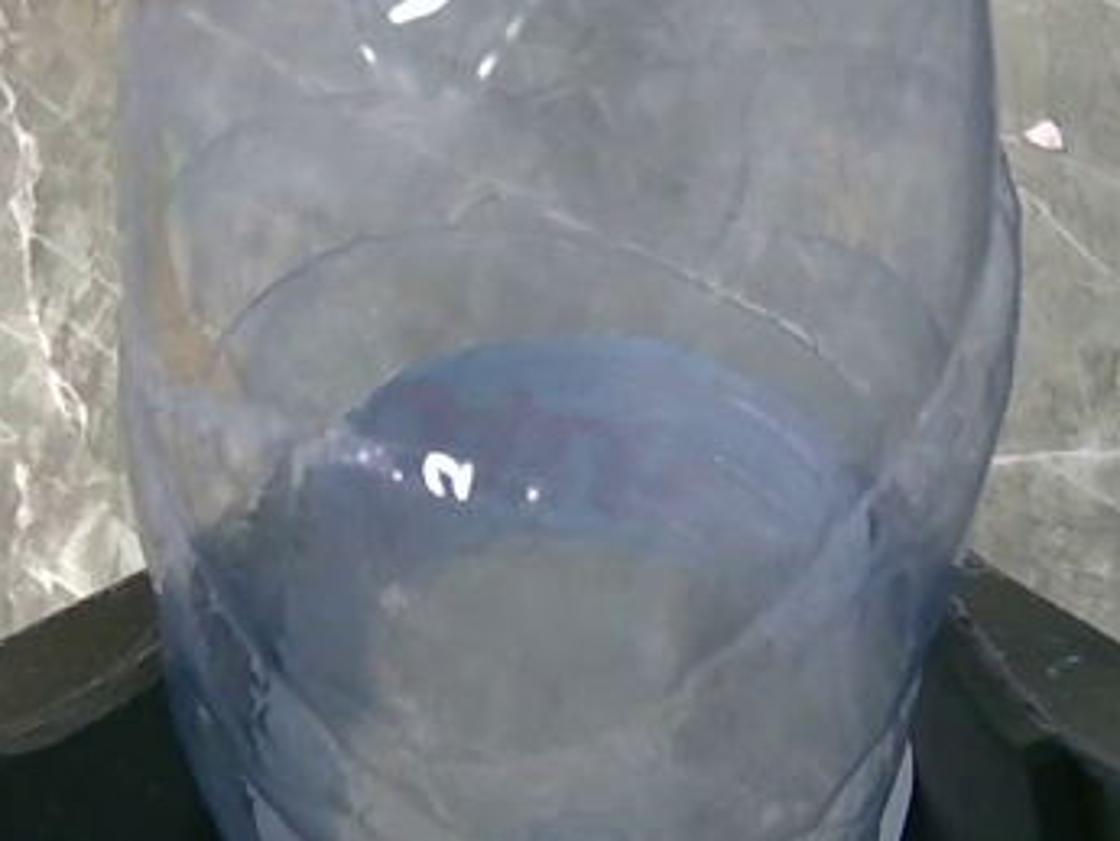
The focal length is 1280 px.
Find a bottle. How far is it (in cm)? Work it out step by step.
Location: (572, 206)
Edge pixels: (124, 334), (1011, 334)
Size in pixels = 1011 - 124 = 887 px
Actual size ≈ 22.9 cm
Depth = focal length * actual size / size in pixels = 1280 * 22.9 / 887 = 33.0 cm
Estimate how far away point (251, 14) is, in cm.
37.1
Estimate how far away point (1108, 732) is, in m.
0.07
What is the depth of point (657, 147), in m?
0.33
